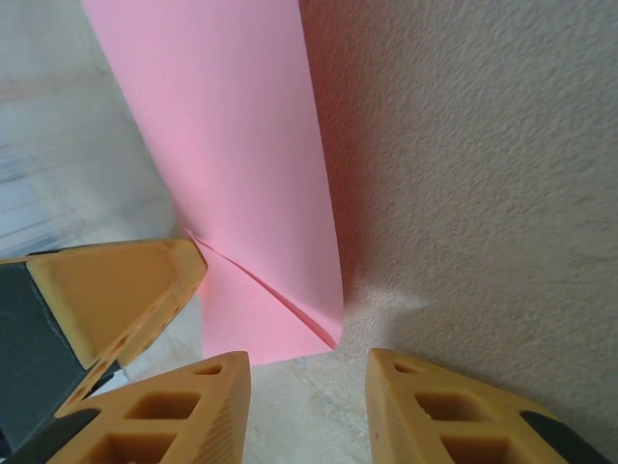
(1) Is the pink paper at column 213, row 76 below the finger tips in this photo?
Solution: no
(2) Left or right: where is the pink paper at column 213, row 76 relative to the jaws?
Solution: left
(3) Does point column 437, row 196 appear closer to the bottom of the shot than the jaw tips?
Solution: no
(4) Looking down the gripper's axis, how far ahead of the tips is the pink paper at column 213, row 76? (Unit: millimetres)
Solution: roughly 37 millimetres
